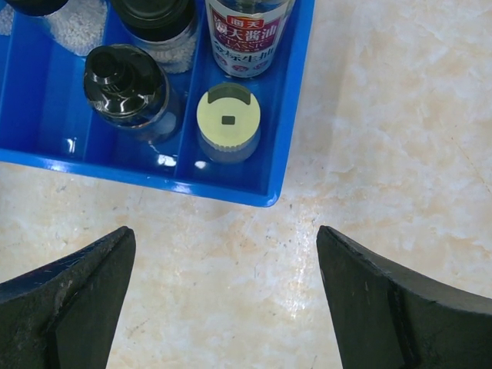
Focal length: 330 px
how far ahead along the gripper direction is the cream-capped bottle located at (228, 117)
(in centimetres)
Close to 11.5 cm.
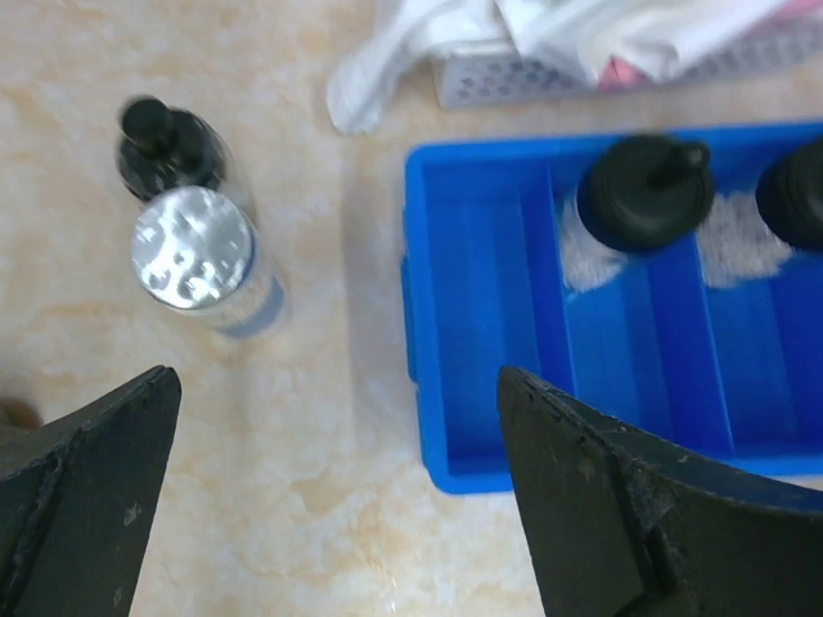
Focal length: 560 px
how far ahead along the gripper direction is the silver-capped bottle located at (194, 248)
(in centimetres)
Close to 10.1 cm.
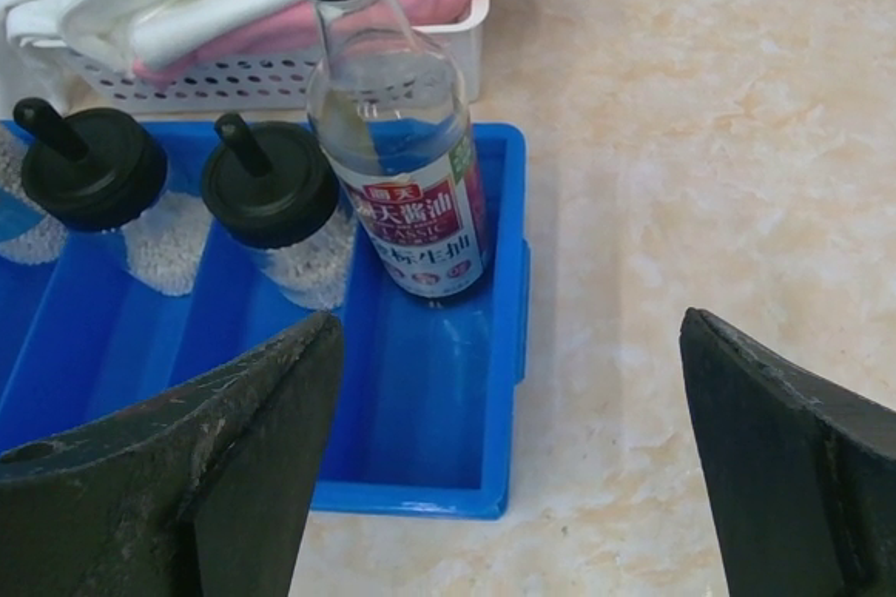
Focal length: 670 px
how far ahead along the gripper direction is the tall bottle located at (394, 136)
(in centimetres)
Close to 11.3 cm.
